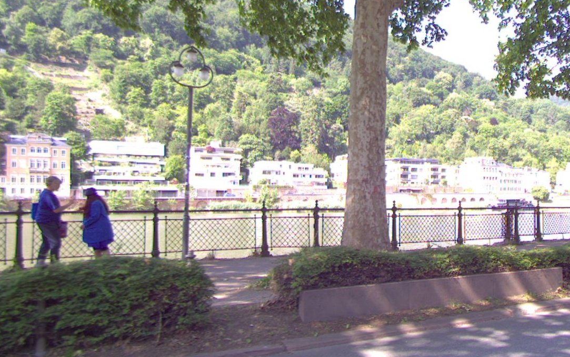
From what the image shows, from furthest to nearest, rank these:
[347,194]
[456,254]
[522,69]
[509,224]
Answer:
1. [522,69]
2. [509,224]
3. [347,194]
4. [456,254]

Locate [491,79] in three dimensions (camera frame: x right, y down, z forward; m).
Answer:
(8.32, -3.82, 20.01)

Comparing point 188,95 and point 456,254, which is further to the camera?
point 188,95

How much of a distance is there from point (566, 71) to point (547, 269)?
16.4 m

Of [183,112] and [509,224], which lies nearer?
[183,112]

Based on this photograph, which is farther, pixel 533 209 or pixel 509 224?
pixel 533 209

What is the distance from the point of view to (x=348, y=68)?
915 centimetres

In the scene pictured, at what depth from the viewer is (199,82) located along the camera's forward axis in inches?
371

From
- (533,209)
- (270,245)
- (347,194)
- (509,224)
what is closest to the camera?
(347,194)

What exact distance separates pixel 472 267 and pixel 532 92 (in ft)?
56.3

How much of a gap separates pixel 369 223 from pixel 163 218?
5140mm

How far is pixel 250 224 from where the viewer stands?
41.4ft

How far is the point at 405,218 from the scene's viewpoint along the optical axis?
13620 mm

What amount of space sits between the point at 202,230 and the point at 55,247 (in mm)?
3028

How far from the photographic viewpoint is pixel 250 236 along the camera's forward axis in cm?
1276

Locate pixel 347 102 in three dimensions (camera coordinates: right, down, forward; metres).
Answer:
(1.12, -1.30, 9.17)

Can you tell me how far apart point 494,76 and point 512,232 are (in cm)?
731

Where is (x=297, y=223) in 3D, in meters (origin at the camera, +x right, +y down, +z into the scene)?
(0.33, 1.06, 12.67)

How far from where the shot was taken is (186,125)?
934 cm

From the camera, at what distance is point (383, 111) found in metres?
8.93

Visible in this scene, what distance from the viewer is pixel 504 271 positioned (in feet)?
23.9

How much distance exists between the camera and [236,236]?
12603mm

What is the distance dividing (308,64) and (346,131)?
27.7 ft
